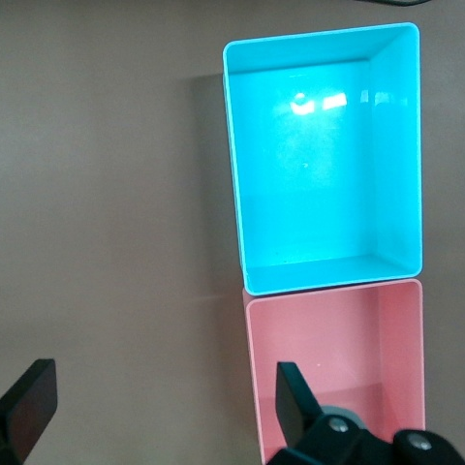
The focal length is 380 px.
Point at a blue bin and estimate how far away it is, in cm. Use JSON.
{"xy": [324, 104], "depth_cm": 55.3}
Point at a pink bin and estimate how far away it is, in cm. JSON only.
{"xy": [352, 338], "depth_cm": 61.1}
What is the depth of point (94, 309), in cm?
59.6
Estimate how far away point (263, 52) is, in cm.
48.1
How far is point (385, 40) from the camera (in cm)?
47.6
